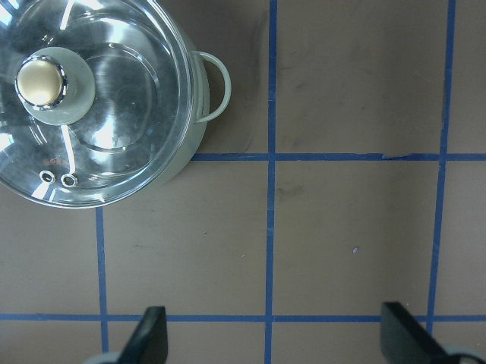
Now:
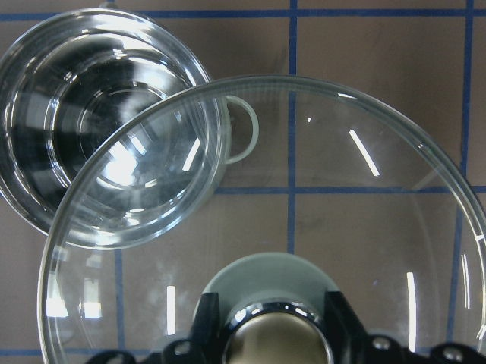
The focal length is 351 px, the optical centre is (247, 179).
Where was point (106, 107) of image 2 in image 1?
hidden
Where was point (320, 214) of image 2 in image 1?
[300, 181]
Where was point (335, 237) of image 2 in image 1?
[315, 204]
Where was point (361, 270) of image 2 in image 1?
[340, 237]
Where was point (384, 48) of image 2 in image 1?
[366, 12]
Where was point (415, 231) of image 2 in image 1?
[395, 199]
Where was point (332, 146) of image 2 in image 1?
[312, 112]
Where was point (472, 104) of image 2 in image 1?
[455, 70]
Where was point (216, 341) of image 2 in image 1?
on the gripper
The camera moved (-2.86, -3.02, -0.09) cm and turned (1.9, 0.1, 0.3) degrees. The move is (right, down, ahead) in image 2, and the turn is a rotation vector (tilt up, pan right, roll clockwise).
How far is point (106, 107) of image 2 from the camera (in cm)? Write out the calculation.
Same point in image 1: hidden, so can't triangulate
Depth by eye ~ 44.7 cm
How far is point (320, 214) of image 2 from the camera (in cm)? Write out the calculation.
Same point in image 1: (300, 181)
Lens distortion: small
With the camera's turn undone = (300, 181) rotated by (-1.9, -0.1, -0.3) degrees = (299, 192)
Shift in y = 192 - 214 = -22 px
Pixels from centre = 192 - 179 = 13 px
Depth = (focal length * move down - pixels from centre * move ahead) / shift = (351 * (-3.02) - 13 * (-0.09)) / (-22) = (-1060.02 - (-1.17)) / (-22) = -1058.85 / (-22) = 48.1 cm
